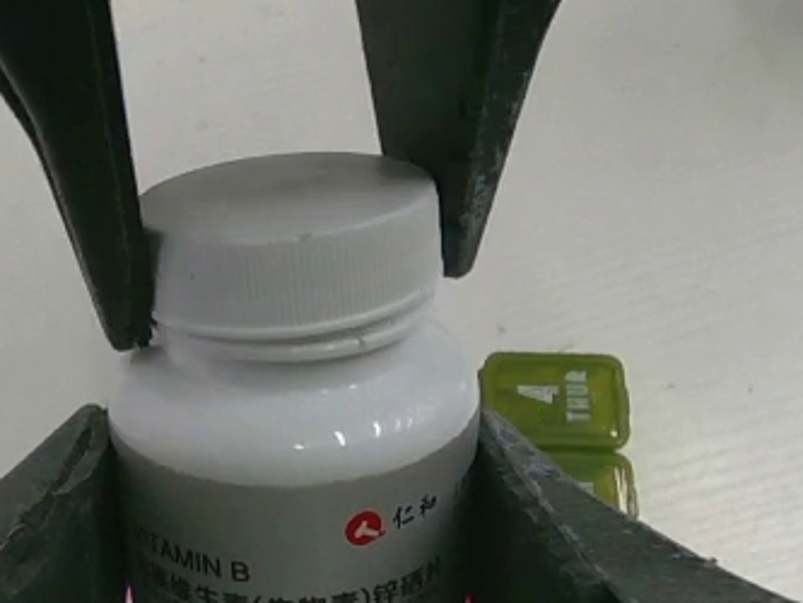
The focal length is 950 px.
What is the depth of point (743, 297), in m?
0.30
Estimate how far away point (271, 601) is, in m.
0.11
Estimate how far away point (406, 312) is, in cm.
11.3
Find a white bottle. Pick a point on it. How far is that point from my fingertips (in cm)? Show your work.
Where the fingertips would meet: pixel (305, 435), depth ≈ 14.9 cm
White bottle: pixel (295, 413), depth ≈ 10.8 cm
Forward = object depth − fingertip depth = 10.8 − 14.9 = -4.1 cm
Right of the fingertips ≈ -0.1 cm
Down from the fingertips ≈ -0.7 cm
Distance = √(forward² + right² + down²) = √((-4.1)² + (-0.1)² + (-0.7)²) = 4.2 cm
